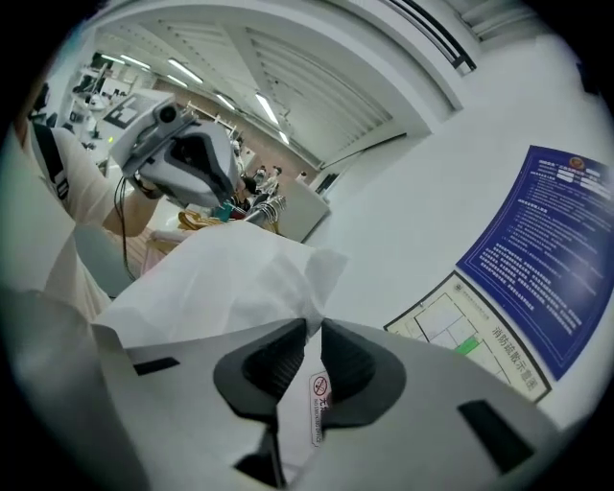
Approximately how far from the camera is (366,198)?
82.3 cm

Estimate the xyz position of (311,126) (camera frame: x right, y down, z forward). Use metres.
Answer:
(-0.011, -2.447, 2.401)

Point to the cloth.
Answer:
[211,279]

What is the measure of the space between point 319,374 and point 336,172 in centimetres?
391.2

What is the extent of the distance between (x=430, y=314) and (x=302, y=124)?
3666mm

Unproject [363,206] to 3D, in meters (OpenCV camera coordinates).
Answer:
(0.300, -0.243, 0.806)

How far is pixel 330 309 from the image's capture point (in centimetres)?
51.6

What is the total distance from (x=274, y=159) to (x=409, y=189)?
5.531 m

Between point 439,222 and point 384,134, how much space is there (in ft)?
4.310

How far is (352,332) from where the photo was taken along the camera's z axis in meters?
0.083

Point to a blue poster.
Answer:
(547,250)

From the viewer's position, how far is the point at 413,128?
643 millimetres

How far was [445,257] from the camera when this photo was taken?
26.7 cm

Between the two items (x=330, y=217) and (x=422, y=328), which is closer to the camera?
(x=422, y=328)

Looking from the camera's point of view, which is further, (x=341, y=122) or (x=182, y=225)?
(x=341, y=122)

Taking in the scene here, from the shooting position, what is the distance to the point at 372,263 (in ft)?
1.575

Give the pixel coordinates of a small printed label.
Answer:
(318, 408)

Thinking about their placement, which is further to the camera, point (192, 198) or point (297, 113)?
point (297, 113)

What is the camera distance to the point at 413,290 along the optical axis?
0.978 ft

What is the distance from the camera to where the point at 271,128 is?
4.181 metres
